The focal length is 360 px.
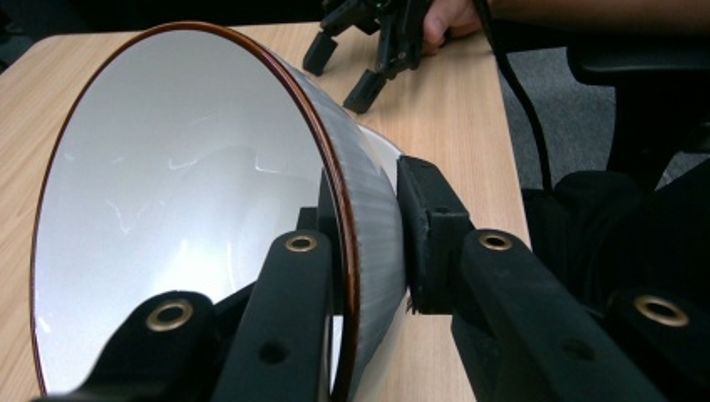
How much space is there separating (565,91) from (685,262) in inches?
42.75

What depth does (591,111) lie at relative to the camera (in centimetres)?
108.0

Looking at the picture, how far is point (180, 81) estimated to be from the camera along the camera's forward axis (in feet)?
0.460

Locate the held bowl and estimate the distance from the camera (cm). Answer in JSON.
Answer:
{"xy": [183, 208], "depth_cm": 17.9}

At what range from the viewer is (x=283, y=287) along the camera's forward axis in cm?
6.4

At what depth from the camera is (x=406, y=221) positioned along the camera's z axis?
9.7 centimetres

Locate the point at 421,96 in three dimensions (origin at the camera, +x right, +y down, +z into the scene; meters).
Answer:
(0.064, -0.098, 0.341)

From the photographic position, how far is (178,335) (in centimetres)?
5.6

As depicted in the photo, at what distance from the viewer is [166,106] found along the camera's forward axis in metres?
0.153

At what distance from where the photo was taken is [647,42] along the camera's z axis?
35.8 cm

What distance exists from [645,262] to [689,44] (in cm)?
24.2

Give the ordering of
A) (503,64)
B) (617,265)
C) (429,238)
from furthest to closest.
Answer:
(503,64) → (617,265) → (429,238)

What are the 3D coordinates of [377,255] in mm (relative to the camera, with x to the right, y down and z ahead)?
(5, 12, 81)

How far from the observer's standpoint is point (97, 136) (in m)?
0.156

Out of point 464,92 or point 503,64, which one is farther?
point 503,64

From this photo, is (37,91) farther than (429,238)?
Yes

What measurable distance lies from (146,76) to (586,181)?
0.394 meters
